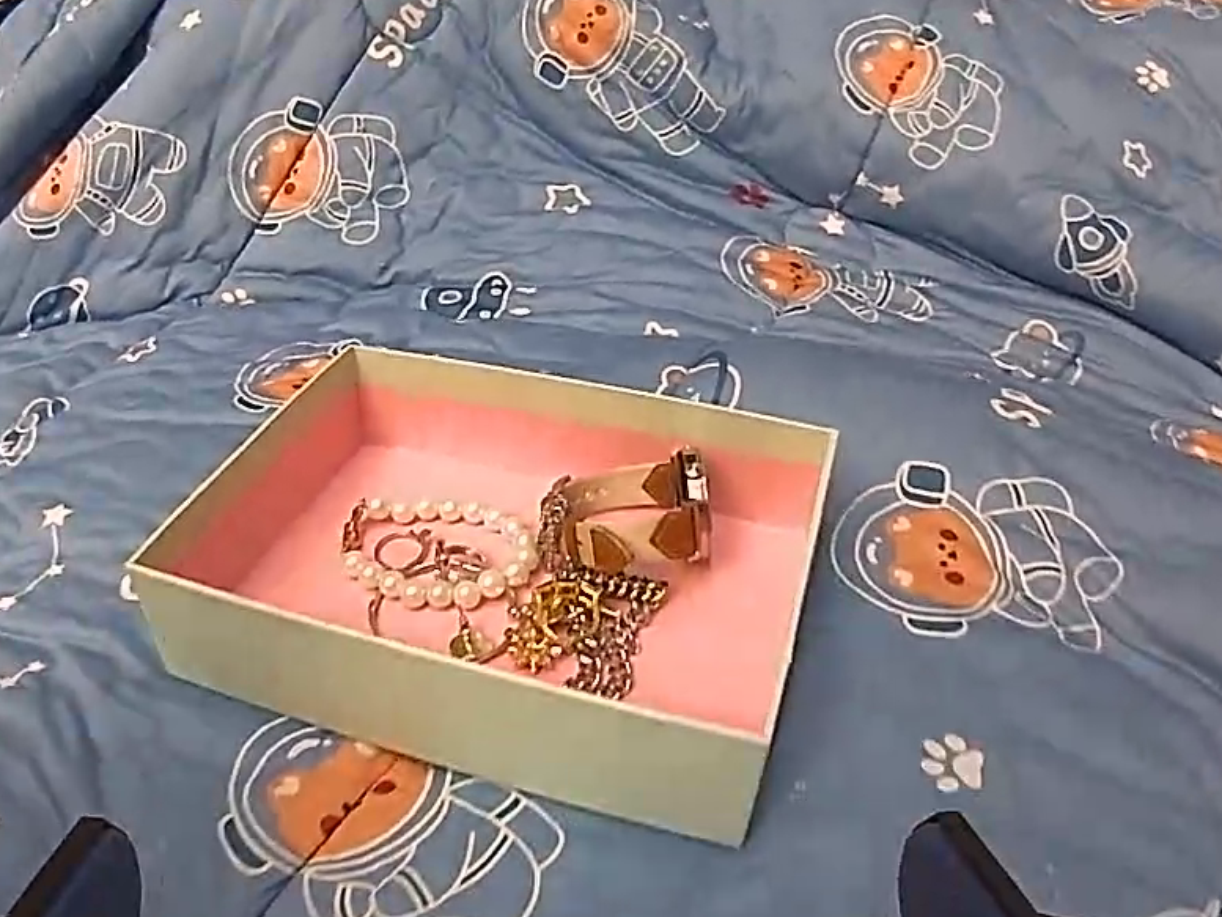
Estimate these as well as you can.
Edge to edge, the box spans 8 inches.
